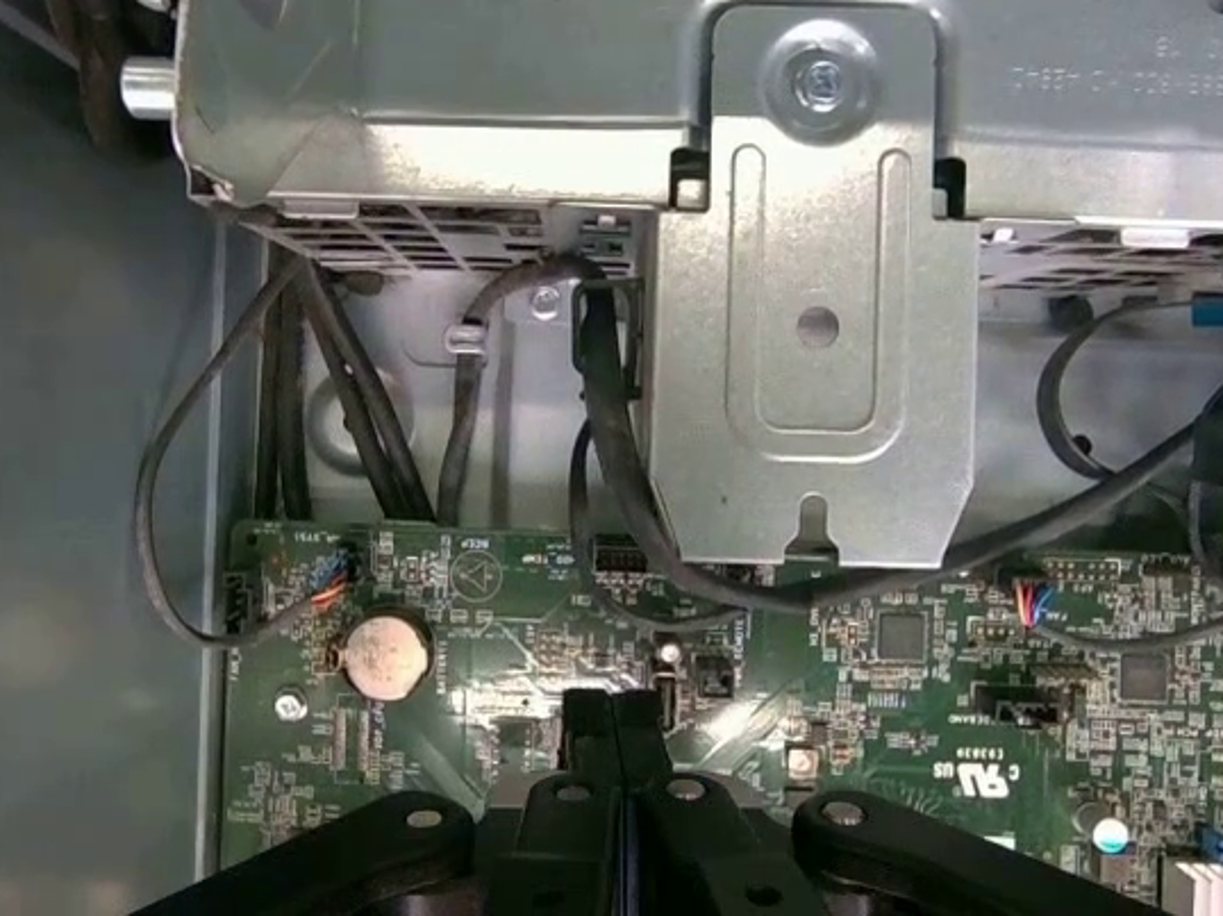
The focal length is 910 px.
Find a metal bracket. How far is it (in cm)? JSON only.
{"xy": [810, 303], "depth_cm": 13.4}
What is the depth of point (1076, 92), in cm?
13.4
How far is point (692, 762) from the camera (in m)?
0.215
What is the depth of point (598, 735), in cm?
13.4
